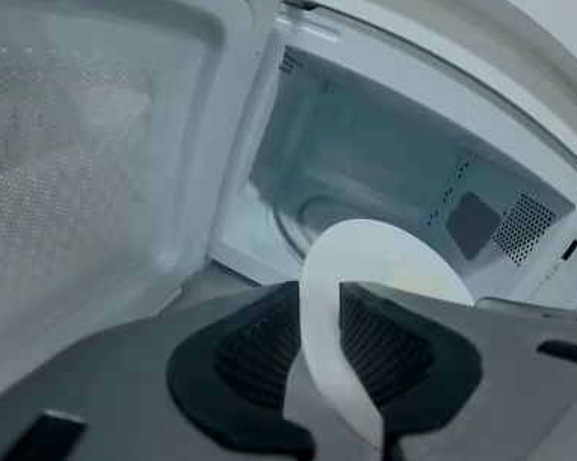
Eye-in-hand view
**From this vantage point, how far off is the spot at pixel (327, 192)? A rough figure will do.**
39 centimeters

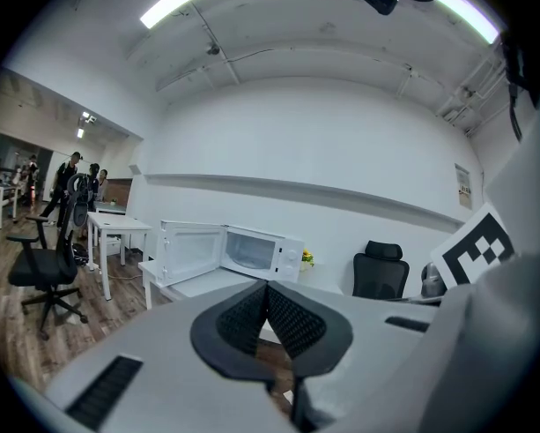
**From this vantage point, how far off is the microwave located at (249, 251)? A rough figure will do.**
97 centimeters

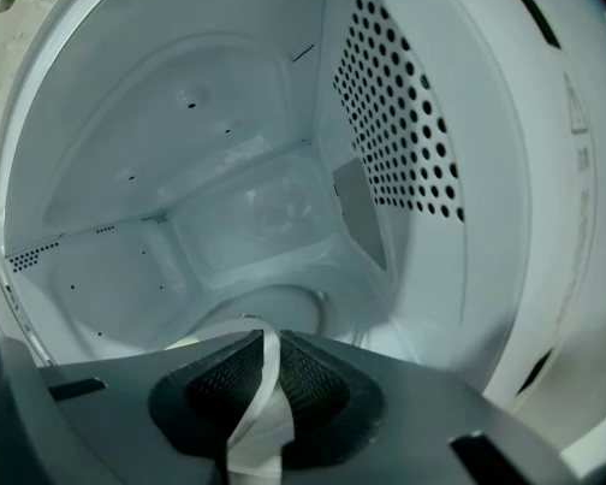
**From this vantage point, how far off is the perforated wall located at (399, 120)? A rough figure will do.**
5 centimeters

